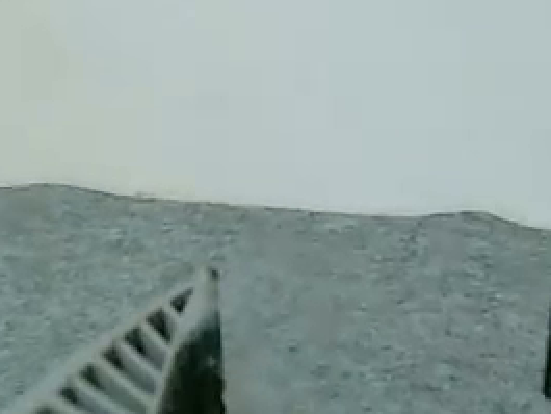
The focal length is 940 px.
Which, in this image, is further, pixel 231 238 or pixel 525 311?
pixel 231 238

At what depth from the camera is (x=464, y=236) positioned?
466 mm

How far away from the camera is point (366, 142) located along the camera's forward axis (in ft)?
1.564

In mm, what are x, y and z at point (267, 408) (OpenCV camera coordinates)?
(-3, 76, 363)

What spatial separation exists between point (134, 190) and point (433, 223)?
6.81 inches

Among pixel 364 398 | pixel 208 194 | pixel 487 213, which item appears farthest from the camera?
pixel 208 194

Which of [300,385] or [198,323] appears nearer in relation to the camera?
[198,323]

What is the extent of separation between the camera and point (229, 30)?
470 millimetres

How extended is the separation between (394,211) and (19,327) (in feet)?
0.631

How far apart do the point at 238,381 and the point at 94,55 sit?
21.1 centimetres

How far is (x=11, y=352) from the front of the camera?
0.413 metres

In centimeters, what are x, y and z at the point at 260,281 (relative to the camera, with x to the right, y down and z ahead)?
(-0.7, 3.5, 44.4)

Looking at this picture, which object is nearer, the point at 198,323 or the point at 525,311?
the point at 198,323

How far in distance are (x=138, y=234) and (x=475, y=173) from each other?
17.7cm

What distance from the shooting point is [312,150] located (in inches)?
19.25

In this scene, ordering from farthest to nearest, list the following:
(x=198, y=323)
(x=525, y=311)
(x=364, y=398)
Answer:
(x=525, y=311) > (x=364, y=398) > (x=198, y=323)

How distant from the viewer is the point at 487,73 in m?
0.439

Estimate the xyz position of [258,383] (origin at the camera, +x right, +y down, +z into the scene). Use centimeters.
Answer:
(-0.6, 6.9, 37.6)

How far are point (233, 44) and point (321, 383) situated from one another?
186 mm

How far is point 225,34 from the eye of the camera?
47.2cm

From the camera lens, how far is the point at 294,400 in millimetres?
365

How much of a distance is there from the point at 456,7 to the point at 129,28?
171 millimetres

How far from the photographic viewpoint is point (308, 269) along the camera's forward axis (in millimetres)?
452
